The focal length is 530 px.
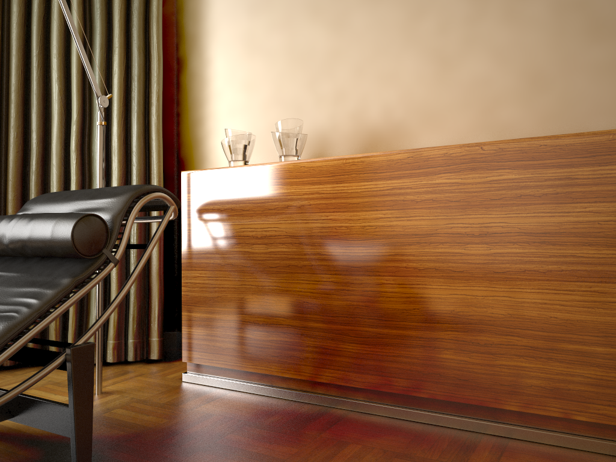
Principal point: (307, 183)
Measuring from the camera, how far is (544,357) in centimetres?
155

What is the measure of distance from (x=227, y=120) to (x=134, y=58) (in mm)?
568

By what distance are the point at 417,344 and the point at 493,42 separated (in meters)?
1.20

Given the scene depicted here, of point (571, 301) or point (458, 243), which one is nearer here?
point (571, 301)

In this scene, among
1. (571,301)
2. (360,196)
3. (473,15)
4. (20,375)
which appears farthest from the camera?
(20,375)

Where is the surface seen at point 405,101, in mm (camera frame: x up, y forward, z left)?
(348, 2274, -418)

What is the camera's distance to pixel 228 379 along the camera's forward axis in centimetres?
215

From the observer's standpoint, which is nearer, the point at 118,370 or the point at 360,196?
the point at 360,196

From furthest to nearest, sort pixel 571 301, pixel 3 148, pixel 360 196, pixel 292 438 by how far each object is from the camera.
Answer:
pixel 3 148
pixel 360 196
pixel 292 438
pixel 571 301

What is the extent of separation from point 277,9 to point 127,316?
1.69 metres

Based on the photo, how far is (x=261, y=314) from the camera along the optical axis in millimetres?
2058

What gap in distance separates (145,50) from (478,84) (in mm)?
1684

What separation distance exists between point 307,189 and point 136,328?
1.21m

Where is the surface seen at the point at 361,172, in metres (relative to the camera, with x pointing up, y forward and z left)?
(0.04, 1.88, -0.19)

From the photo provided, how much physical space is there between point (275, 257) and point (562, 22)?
1.39 m

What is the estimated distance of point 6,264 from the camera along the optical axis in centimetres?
171

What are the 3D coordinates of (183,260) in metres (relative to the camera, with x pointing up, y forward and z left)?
(-0.33, 2.28, 0.54)

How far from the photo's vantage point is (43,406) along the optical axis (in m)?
1.51

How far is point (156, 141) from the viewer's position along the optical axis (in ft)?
8.84

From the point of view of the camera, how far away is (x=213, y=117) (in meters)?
2.82

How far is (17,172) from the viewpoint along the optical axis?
2573 mm

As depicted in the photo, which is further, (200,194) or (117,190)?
(200,194)

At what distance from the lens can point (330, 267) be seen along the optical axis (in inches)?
75.4
